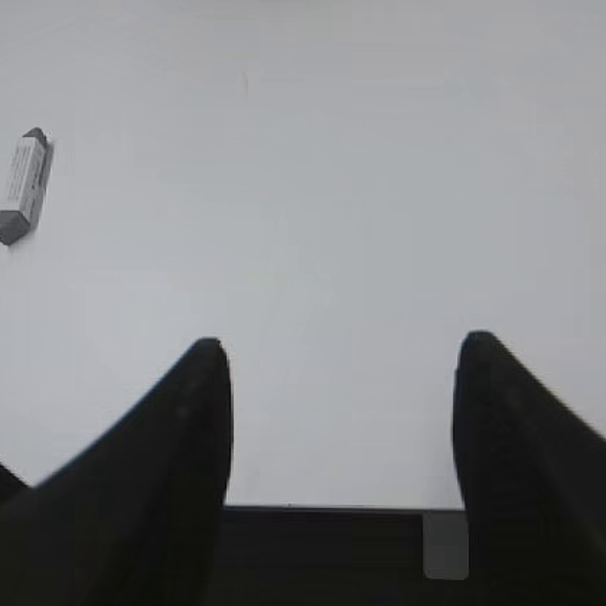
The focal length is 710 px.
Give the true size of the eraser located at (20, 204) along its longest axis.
Probably 63 millimeters.
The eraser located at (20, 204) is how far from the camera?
354 millimeters, roughly.
